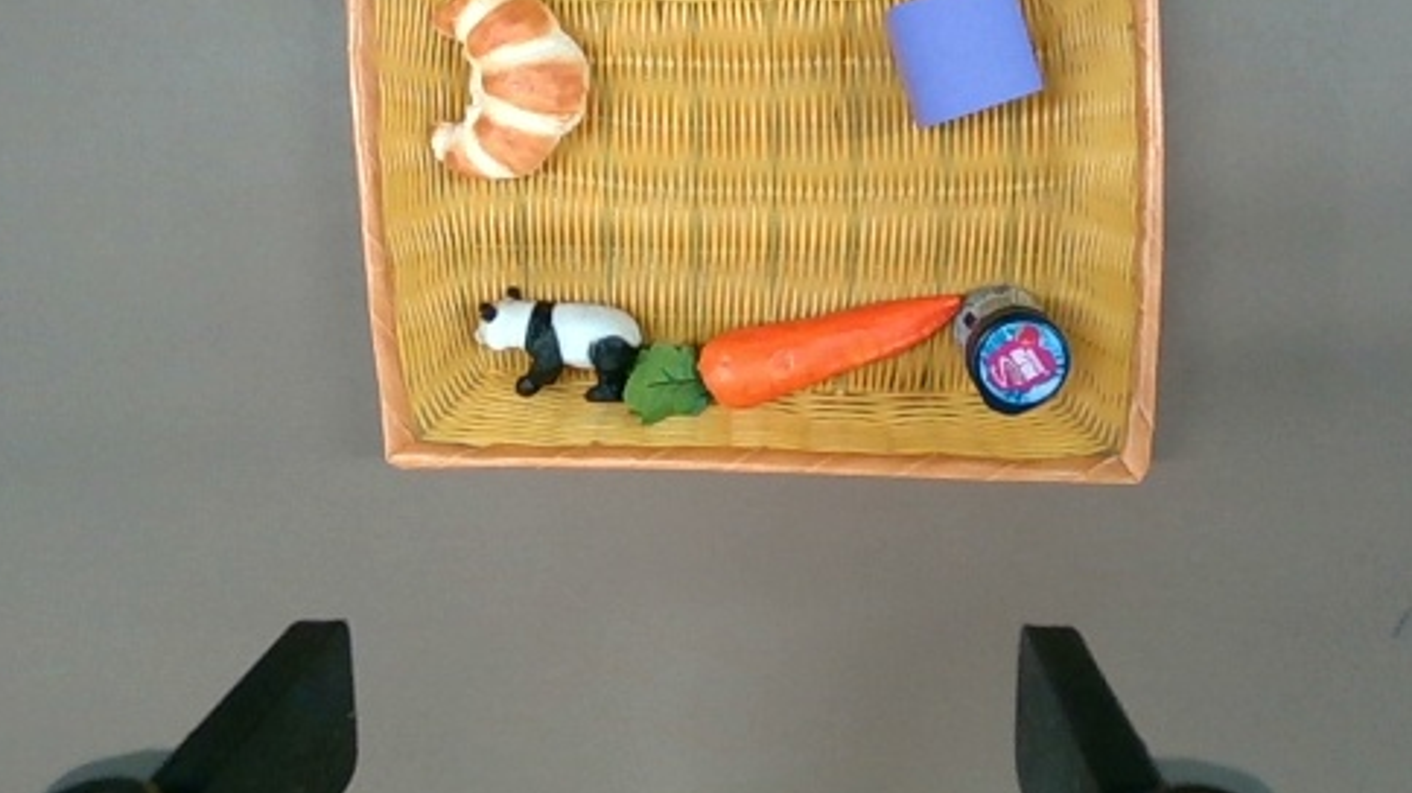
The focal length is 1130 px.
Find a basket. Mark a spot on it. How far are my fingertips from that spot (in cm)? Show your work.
Where the fingertips would meet: pixel (685, 693), depth: about 16.4 cm
Basket: pixel (751, 179), depth: about 61.8 cm
Ahead = object depth - fingertip depth = 61.8 - 16.4 = 45.4 cm
Right of the fingertips: about 0.8 cm
Down from the fingertips: about -11.0 cm
Total distance = sqrt(ahead^2 + right^2 + down^2) = sqrt(45.4^2 + 0.8^2 + (-11.0)^2) = 46.7 cm
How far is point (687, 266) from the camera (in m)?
0.625
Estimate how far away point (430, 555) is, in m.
0.662
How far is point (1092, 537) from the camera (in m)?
0.639
